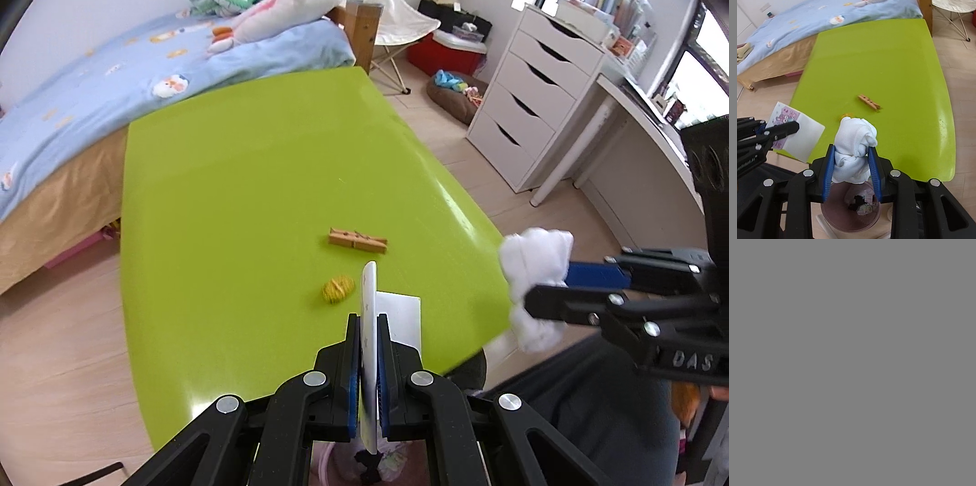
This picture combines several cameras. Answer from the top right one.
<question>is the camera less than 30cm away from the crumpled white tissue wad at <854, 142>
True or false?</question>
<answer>True</answer>
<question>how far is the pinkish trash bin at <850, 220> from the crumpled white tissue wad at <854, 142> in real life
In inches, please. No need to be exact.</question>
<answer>~20in</answer>
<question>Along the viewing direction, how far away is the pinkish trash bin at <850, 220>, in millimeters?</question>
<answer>Looks like 427mm.</answer>
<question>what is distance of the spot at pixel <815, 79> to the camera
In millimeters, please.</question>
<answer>I'd say 397mm.</answer>
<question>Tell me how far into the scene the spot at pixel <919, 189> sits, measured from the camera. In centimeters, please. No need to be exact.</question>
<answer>Maybe 7cm.</answer>
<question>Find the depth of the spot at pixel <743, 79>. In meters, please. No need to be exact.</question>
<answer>Its depth is about 1.07m.</answer>
